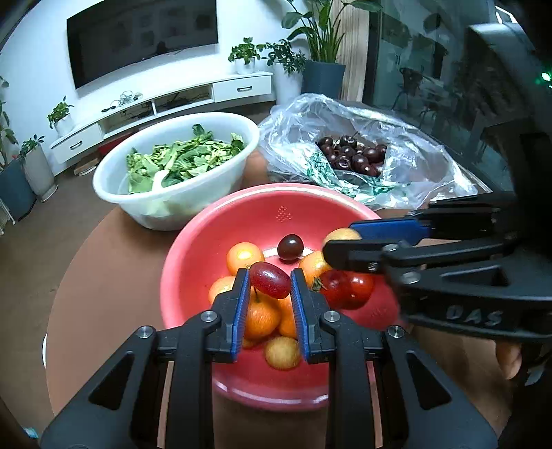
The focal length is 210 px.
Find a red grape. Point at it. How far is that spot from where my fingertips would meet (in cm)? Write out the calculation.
Where the fingertips would meet: at (269, 277), depth: about 13.1 cm
Red grape: at (270, 280), depth: about 11.6 cm
Forward = object depth - fingertip depth = 11.6 - 13.1 = -1.5 cm
Right of the fingertips: about 0.1 cm
Down from the fingertips: about -0.2 cm
Distance = sqrt(forward^2 + right^2 + down^2) = sqrt((-1.5)^2 + 0.1^2 + (-0.2)^2) = 1.5 cm
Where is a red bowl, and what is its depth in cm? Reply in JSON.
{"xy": [221, 221], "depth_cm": 19.6}
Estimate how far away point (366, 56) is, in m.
1.65
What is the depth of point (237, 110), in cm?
189.2
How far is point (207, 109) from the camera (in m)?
1.75
